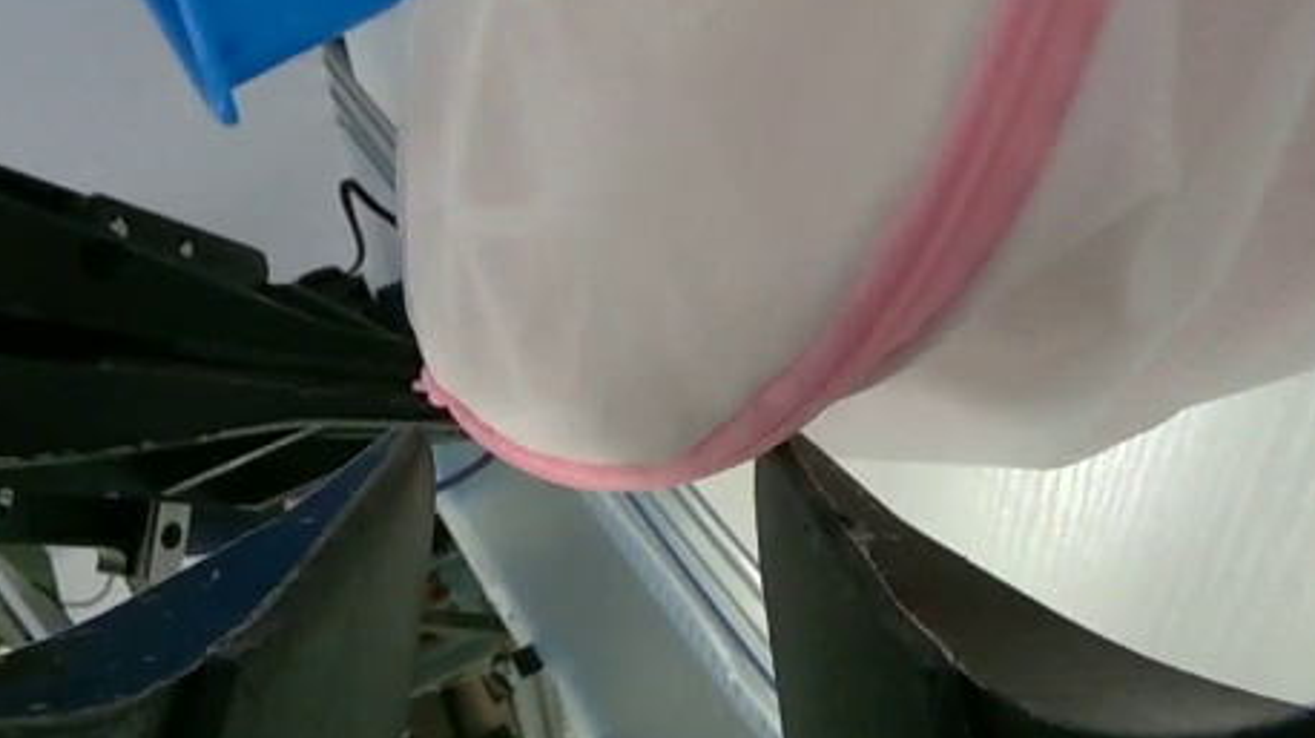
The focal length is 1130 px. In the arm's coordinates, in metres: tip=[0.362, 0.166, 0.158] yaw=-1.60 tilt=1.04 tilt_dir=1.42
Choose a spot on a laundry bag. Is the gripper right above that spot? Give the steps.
Laundry bag: pixel (765, 27)
Spot straight below the gripper: (1270, 136)
Gap right in the image ≈ -0.009 m
Gap up in the image ≈ 0.050 m
Image right, in the arm's axes = (cos(yaw), sin(yaw)) = (cos(-1.60), sin(-1.60)) = (-0.029, -1.000)
Image up, in the arm's axes = (-sin(yaw), cos(yaw)) = (1.000, -0.029)
Move = gap right × image right + gap up × image up = -0.009 × (-0.029, -1.000) + 0.050 × (1.000, -0.029) = (0.050, 0.008) m
New position = tip + move = (0.362, 0.166) + (0.050, 0.008) = (0.412, 0.174) m
Distance to move = √(0.050² + 0.008²) = 0.051 m
Lined up (within 0.02 m)? 0.051 ≥ 0.02, so no
